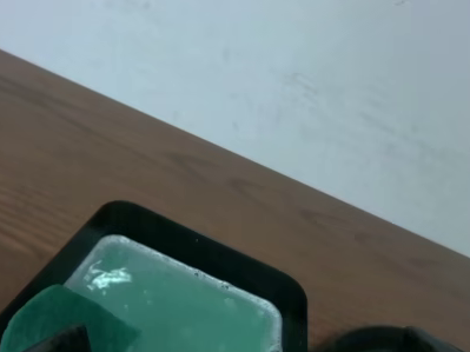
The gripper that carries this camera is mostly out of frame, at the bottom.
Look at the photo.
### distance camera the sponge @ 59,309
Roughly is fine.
Roughly 22 centimeters from the viewpoint.

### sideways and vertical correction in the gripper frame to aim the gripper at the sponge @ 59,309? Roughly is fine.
It's 11 centimeters left and 8 centimeters down.

